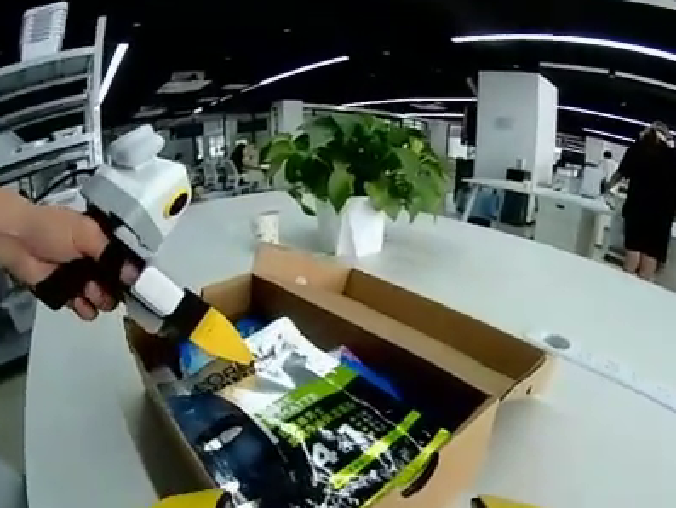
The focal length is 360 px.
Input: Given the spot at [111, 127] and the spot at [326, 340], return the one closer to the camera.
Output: the spot at [326, 340]
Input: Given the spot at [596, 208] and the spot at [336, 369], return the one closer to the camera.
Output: the spot at [336, 369]
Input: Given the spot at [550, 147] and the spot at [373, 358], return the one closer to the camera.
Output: the spot at [373, 358]
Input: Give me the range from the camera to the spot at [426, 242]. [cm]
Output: 87.5cm
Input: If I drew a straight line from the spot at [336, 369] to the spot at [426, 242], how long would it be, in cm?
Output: 68.2cm
